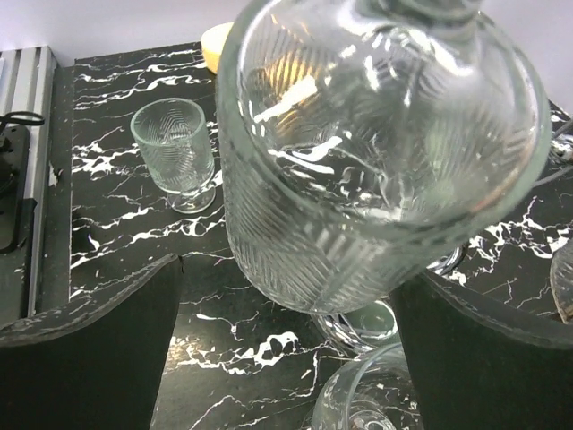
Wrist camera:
The distance from the camera to pixel (190,262) is 37.0 centimeters.
Straight-line distance, pixel (15,227) to pixel (68,407): 39.8 centimeters.
Pixel (167,209) has a depth from the camera of 40.9 centimeters.
By my estimate, pixel (15,227) is 37.8 centimeters from the camera.
The distance between the camera and pixel (21,407) comes out to 6.2 centimeters.
Measured from the camera, pixel (13,119) is 45.3 centimeters away.
